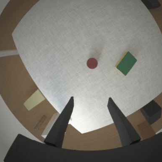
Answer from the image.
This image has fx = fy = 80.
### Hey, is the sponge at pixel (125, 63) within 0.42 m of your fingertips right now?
yes

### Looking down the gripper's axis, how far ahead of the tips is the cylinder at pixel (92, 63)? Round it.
0.25 m

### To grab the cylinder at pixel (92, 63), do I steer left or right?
right

